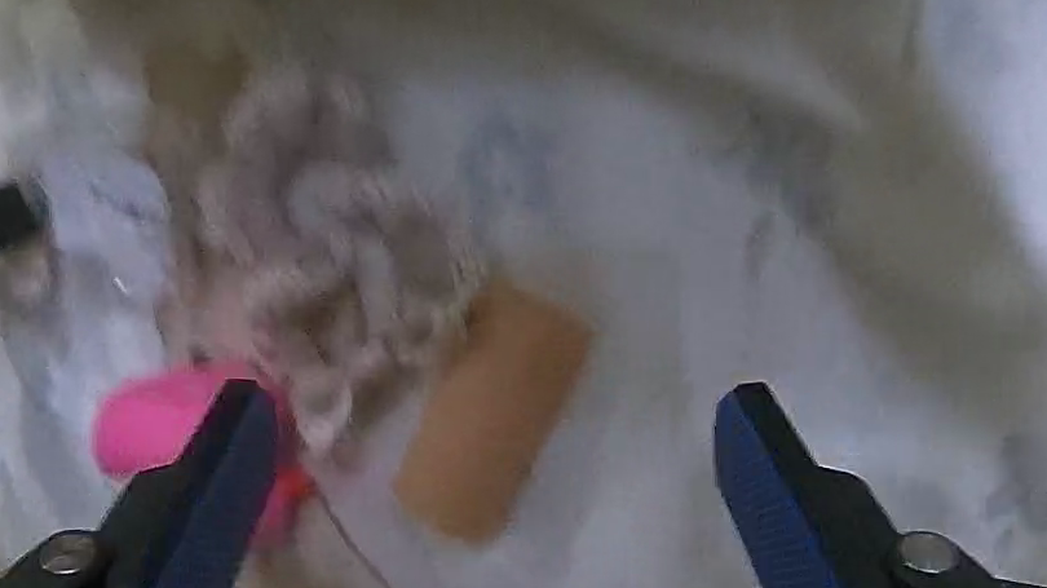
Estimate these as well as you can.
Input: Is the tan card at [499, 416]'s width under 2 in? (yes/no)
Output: Yes
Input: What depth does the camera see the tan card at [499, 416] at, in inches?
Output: Around 6.1 in
